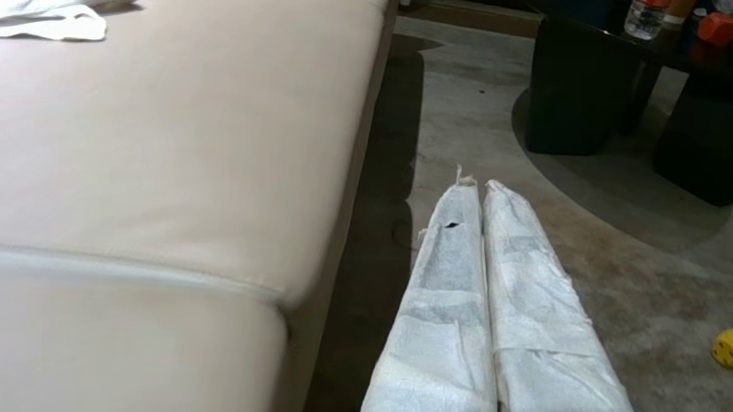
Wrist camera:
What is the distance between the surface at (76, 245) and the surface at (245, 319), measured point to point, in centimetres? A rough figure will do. About 15 centimetres, straight-line.
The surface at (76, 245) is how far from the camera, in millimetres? Its depth is about 472 millimetres.
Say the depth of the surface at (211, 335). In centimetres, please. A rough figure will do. Roughly 41 centimetres.
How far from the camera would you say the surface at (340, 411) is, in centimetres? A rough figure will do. The depth is 86 centimetres.
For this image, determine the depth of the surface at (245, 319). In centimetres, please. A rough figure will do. Estimated at 43 centimetres.
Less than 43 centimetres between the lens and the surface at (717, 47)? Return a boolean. False
